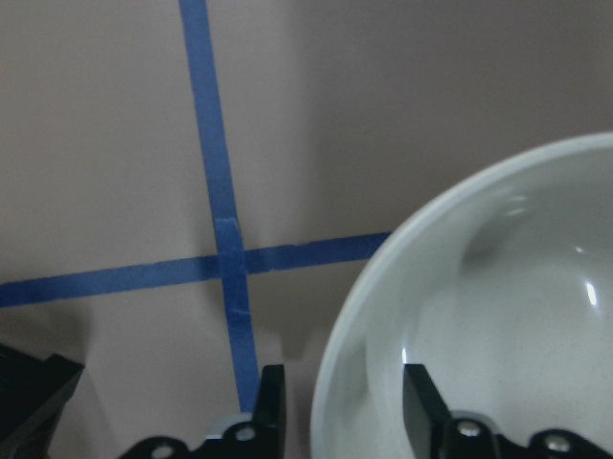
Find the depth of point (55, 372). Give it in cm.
~17.4 cm

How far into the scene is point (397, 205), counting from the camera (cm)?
~17.8 cm

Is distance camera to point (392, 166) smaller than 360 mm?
yep

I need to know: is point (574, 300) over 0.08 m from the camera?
yep

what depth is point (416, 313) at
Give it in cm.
~17.9 cm

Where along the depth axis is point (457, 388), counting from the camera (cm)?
~18.6 cm

